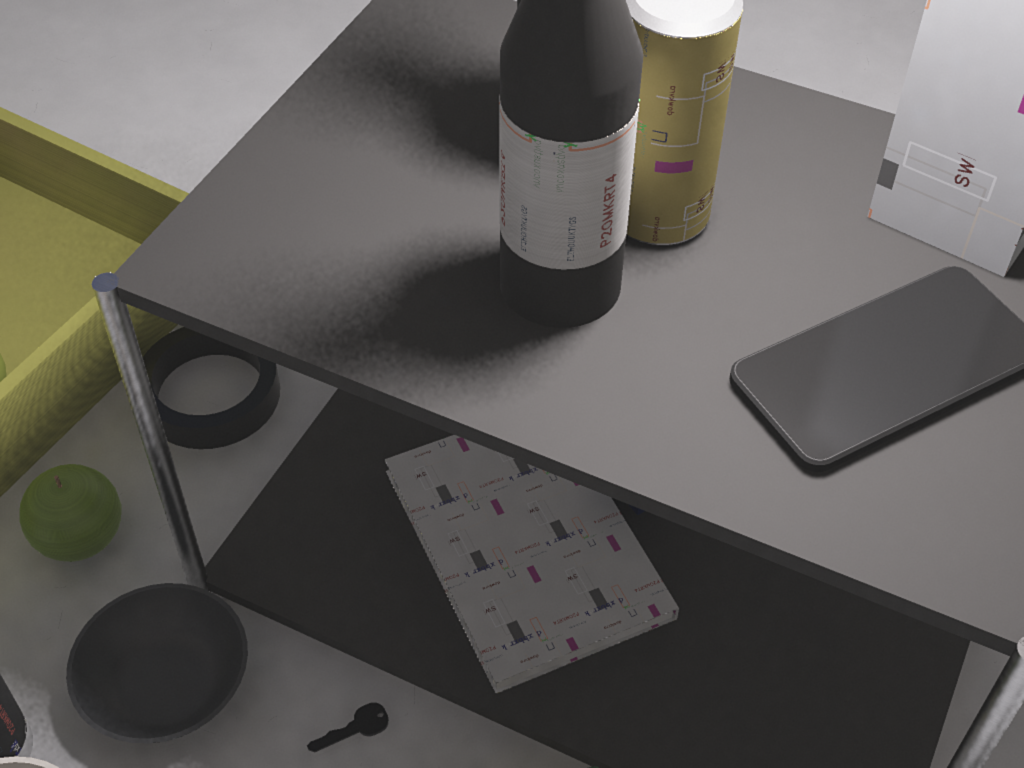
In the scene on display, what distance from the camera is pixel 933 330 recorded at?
66.3 centimetres

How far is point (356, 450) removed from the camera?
0.965 m

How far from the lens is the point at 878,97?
4.040ft

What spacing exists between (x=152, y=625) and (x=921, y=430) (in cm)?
49.4

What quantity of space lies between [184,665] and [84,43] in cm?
65.8

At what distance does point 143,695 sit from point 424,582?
185 mm

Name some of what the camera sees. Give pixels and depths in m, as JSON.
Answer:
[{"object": "key", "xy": [360, 724], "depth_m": 0.843}, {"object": "phone", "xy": [882, 367], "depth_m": 0.648}]

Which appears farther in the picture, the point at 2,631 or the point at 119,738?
the point at 2,631

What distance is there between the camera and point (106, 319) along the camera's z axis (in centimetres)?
70.2

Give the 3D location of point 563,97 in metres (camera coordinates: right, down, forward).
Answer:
(0.021, -0.116, 0.567)

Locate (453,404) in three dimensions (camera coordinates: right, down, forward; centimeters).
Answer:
(-2.7, 0.9, 64.2)

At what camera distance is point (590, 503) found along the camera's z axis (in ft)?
3.022

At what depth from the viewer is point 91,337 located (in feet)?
3.172

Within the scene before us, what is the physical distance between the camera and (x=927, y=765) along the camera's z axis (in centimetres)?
82.1

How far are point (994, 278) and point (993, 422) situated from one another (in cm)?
9.3

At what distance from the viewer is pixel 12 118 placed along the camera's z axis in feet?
3.574

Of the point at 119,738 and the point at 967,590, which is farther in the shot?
the point at 119,738

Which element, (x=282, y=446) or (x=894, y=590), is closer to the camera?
(x=894, y=590)
